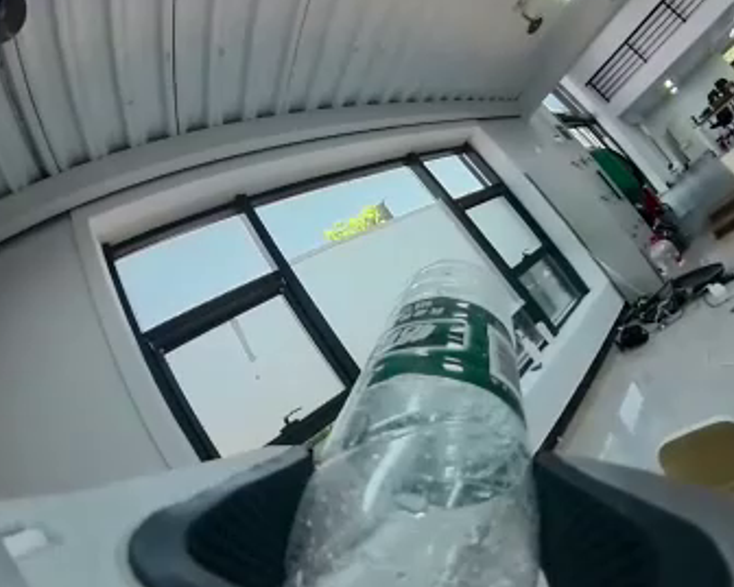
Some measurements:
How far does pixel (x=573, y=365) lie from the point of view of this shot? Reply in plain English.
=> It's roughly 2.13 m from the lens.
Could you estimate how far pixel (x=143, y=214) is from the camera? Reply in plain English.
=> That's 1.80 m.
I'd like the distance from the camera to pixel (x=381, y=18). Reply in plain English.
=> Close to 1.83 m.
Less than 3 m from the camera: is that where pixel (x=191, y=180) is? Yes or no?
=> yes
